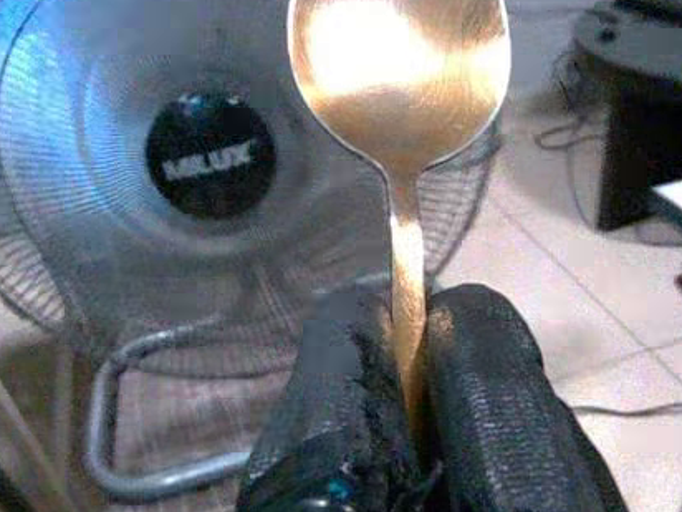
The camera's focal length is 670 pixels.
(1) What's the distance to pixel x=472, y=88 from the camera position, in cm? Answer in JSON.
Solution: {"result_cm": 12.4}
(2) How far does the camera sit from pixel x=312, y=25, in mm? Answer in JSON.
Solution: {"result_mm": 125}
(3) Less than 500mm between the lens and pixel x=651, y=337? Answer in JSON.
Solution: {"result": false}
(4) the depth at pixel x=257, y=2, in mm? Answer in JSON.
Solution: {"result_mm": 439}
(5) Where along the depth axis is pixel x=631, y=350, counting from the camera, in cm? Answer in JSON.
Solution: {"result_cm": 111.4}
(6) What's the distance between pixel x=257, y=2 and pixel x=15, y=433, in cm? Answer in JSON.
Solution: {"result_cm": 67.9}
